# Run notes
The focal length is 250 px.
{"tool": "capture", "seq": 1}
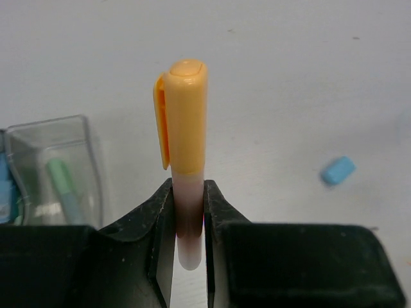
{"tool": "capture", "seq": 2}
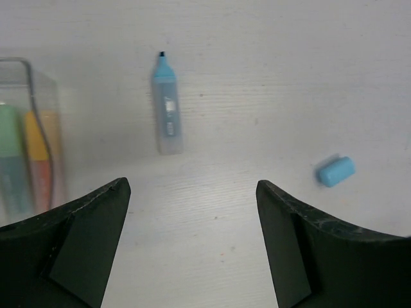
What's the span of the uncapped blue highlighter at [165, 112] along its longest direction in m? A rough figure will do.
0.10
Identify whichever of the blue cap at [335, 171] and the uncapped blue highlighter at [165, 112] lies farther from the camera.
blue cap
